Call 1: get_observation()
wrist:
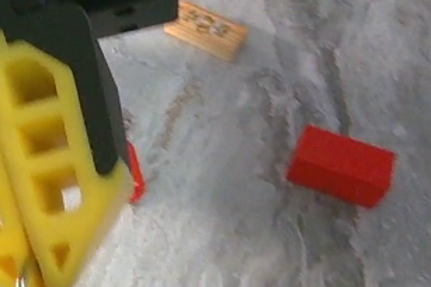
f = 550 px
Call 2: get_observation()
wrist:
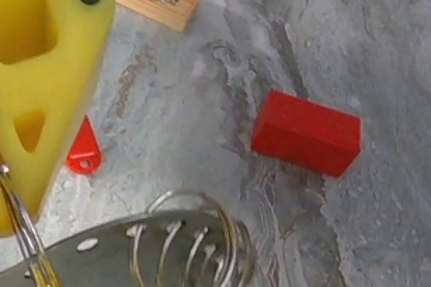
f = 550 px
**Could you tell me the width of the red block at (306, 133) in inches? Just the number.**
1.6

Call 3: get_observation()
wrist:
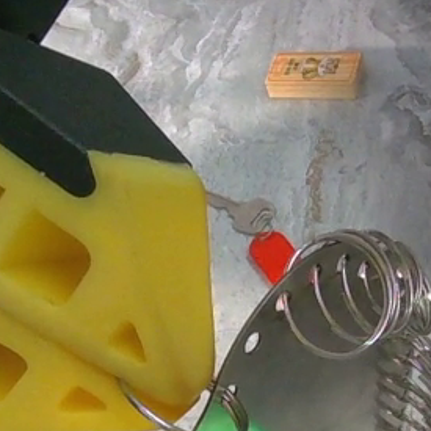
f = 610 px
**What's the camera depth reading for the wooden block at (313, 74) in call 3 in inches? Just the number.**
15.5

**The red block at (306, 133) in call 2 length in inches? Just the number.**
2.5

